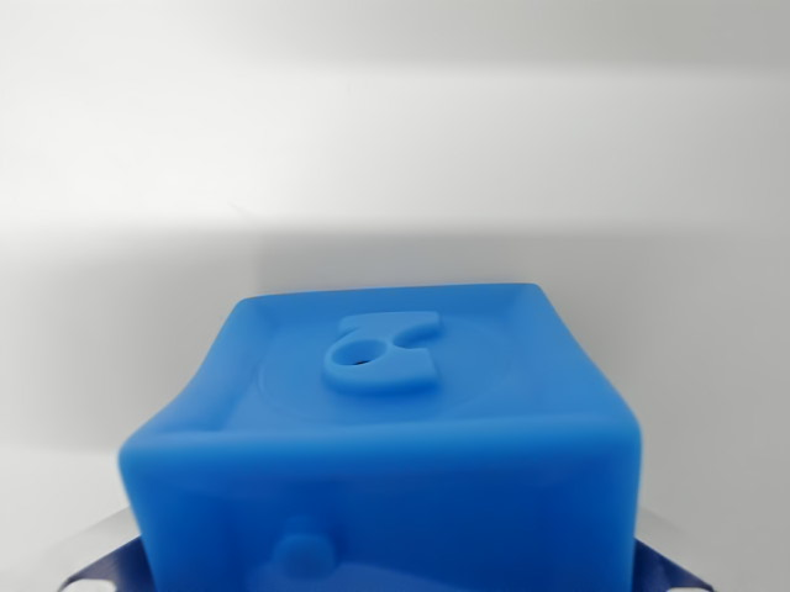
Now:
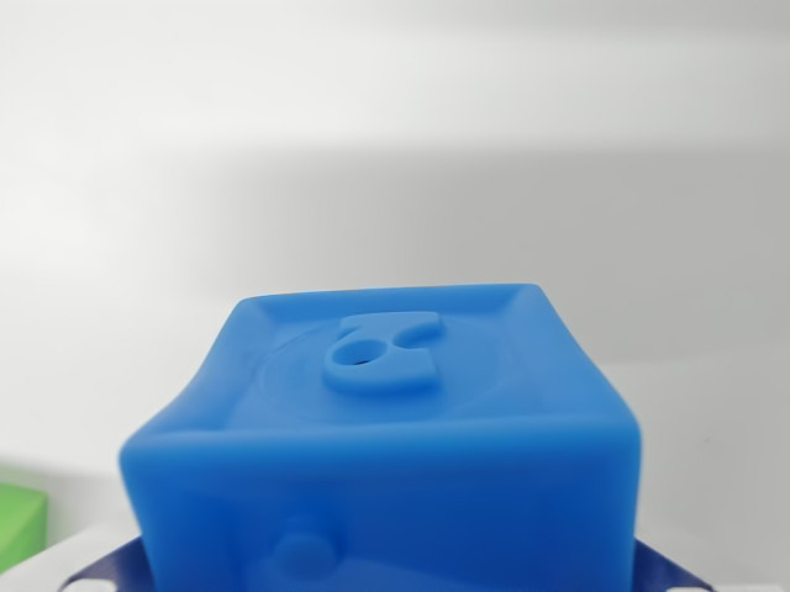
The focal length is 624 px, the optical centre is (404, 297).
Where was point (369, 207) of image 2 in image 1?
[345, 244]
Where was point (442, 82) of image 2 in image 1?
[462, 41]
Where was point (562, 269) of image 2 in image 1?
[646, 339]
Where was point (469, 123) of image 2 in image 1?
[506, 111]
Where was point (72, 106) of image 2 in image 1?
out of view
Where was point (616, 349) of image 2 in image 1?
[725, 457]
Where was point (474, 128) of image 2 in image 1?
[514, 119]
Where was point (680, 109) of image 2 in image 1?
out of view
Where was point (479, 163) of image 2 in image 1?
[521, 174]
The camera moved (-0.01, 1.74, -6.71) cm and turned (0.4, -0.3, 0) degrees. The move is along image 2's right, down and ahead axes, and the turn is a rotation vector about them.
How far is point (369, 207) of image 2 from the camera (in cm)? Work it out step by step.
Match in image 1: (345, 244)
Lens distortion: small
Corrected for the turn = (345, 244) rotated by (-0.4, 0.3, 0) degrees = (348, 248)
Parallax in y = 248 - 207 = 41 px
Pixels from centre = 248 - 297 = -49 px
Depth = (focal length * move down - pixels from centre * move ahead) / parallax = (624 * 1.74 - (-49) * (-6.71)) / 41 = (1085.76 - 328.79) / 41 = 756.97 / 41 = 18.5 cm
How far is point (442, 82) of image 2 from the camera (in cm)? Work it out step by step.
Match in image 1: (462, 41)
Lens distortion: small
Corrected for the turn = (462, 41) rotated by (-0.4, 0.3, 0) degrees = (465, 46)
Parallax in y = 46 - 82 = -36 px
Pixels from centre = 46 - 297 = -251 px
Depth = (focal length * move down - pixels from centre * move ahead) / parallax = (624 * 1.74 - (-251) * (-6.71)) / (-36) = (1085.76 - 1684.21) / (-36) = -598.45 / (-36) = 16.6 cm
